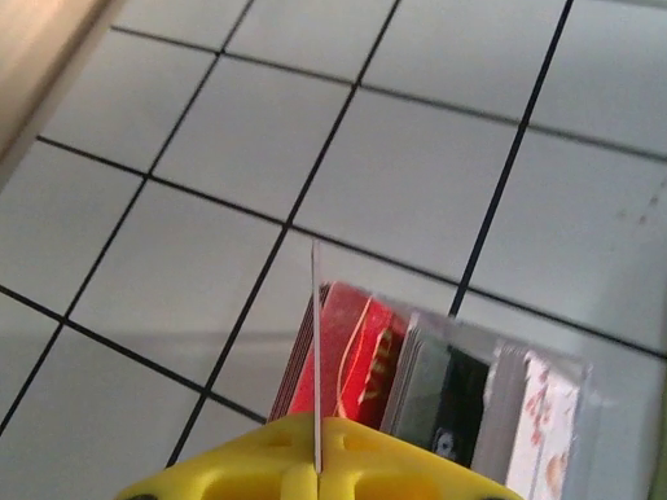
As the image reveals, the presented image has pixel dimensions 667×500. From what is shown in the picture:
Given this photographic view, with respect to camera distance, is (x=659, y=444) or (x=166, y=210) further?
(x=166, y=210)

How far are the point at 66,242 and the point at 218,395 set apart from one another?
14.1cm

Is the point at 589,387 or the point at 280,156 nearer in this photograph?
the point at 589,387

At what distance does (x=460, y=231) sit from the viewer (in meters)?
0.270

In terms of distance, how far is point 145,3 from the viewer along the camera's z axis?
1.227 ft

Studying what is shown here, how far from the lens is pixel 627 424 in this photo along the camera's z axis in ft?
0.741

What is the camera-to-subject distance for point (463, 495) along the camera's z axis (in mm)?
65

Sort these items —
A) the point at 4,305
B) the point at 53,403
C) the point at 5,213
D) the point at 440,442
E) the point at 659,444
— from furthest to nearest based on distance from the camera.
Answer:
the point at 5,213 → the point at 4,305 → the point at 53,403 → the point at 659,444 → the point at 440,442

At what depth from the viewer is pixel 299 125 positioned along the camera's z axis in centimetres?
31.1

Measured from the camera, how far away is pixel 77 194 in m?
0.319

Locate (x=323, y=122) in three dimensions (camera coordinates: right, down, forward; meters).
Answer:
(-0.006, -0.077, 0.309)

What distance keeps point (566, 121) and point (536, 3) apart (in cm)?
8.6

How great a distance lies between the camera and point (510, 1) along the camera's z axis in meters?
0.320

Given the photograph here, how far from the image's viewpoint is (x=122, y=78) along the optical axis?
1.147ft

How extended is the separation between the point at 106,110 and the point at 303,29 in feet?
0.472

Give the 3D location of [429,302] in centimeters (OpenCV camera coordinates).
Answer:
(4.8, 2.6, 25.9)

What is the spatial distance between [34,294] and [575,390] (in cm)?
29.3

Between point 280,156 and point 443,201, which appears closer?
point 443,201

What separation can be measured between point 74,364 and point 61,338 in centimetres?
1.9

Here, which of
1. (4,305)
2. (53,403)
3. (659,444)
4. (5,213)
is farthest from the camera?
(5,213)

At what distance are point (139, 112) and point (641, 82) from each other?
301mm

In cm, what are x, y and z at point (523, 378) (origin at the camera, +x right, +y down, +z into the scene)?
(6.9, 4.7, 19.0)

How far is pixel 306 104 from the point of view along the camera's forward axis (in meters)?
0.316
